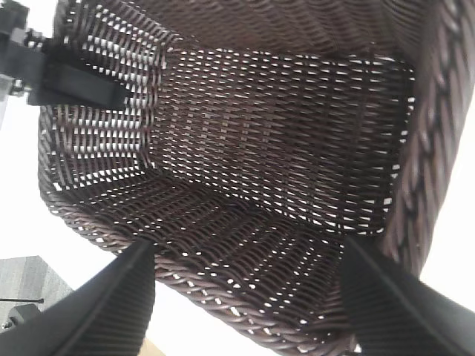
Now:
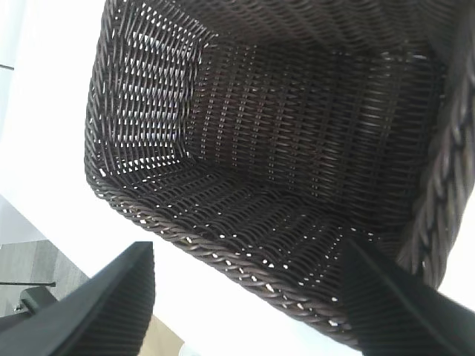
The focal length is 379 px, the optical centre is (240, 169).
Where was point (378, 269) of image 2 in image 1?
on the gripper
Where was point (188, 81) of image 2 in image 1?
[151, 88]
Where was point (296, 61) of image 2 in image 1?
[262, 66]
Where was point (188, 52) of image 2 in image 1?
[151, 56]
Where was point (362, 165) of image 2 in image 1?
[332, 173]
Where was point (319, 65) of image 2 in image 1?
[286, 69]
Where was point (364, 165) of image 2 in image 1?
[334, 174]
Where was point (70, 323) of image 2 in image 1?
on the gripper
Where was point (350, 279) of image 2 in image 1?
on the gripper
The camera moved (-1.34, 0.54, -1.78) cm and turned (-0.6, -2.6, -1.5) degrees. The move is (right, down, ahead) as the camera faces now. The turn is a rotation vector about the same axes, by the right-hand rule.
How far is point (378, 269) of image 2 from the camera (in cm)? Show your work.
In image 1: it moves with the camera, so can't triangulate
Depth ~ 9.5 cm
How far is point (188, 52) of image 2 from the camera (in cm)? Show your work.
In image 1: (151, 56)
Lens distortion: small
Without the rotation = (151, 56) rotated by (0.6, 2.6, 1.5) degrees = (172, 51)
Disparity in x = 172 - 188 = -16 px
Pixels from centre = 172 - 240 = -68 px
Depth = (focal length * move right - pixels from centre * move ahead) / disparity = (379 * (-1.34) - (-68) * (-1.78)) / (-16) = (-507.86 - 121.04) / (-16) = -628.9 / (-16) = 39.3 cm
